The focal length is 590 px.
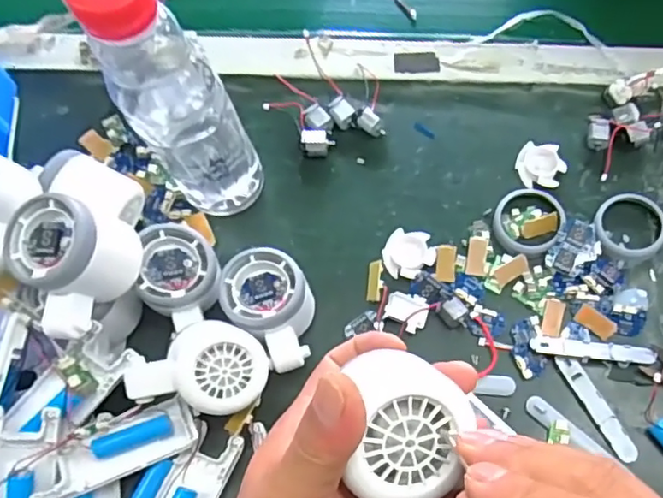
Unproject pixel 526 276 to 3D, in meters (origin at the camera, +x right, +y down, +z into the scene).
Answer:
(0.155, 0.021, 0.446)

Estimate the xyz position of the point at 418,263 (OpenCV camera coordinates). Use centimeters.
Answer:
(7.1, 1.3, 46.1)

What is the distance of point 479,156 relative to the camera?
0.505 metres

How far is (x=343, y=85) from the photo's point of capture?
0.541 meters

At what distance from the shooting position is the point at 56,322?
0.401m

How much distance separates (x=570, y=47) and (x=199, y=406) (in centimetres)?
43.4

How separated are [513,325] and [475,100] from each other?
0.681ft

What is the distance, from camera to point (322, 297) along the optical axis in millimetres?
474

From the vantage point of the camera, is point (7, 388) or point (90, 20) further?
point (7, 388)

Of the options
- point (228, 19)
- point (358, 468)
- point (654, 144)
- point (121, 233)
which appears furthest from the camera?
point (228, 19)

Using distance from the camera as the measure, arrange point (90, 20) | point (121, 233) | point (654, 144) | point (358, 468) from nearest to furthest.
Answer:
point (358, 468)
point (90, 20)
point (121, 233)
point (654, 144)

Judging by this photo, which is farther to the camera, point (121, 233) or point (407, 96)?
point (407, 96)

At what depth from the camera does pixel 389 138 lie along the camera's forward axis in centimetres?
52.3

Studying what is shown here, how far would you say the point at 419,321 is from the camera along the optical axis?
1.450 feet

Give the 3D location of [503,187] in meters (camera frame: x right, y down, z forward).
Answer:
(0.146, -0.051, 0.486)

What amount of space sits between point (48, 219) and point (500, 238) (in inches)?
12.17

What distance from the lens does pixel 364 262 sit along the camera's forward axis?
48.0 centimetres

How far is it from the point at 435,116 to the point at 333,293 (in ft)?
0.594

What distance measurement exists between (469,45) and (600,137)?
0.147 m

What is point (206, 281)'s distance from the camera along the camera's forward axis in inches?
17.32

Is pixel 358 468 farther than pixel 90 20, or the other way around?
pixel 90 20

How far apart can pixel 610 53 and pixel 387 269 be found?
0.928ft

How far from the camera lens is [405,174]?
508mm
